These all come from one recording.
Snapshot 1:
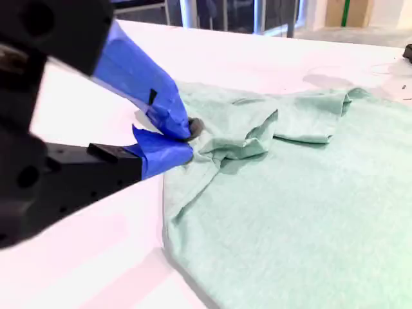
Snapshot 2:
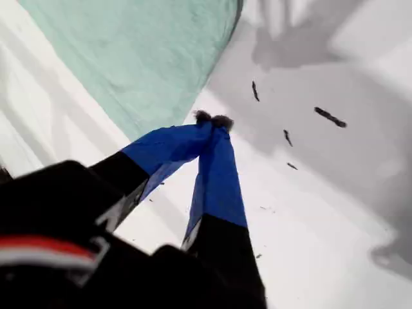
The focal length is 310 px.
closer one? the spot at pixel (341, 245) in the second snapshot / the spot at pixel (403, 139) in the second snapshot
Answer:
The spot at pixel (403, 139) in the second snapshot.
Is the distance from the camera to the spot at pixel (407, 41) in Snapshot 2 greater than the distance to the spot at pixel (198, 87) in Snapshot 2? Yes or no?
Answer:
No.
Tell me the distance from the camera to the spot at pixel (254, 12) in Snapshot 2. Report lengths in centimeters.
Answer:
About 18.8 centimetres.
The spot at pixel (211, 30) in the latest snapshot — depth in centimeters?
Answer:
About 20.8 centimetres.
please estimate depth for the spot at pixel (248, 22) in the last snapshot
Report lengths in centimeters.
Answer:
About 19.3 centimetres.
